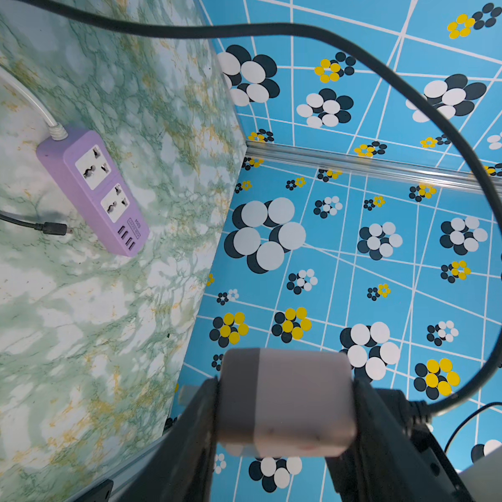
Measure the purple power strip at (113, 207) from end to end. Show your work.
True size ≈ 15.4 cm
Edge pixels: (63, 140), (142, 246)
Size in pixels = √((142 − 63)² + (246 − 140)²) = 132 px
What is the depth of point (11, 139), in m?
0.246
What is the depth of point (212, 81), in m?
0.560
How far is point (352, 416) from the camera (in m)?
0.080
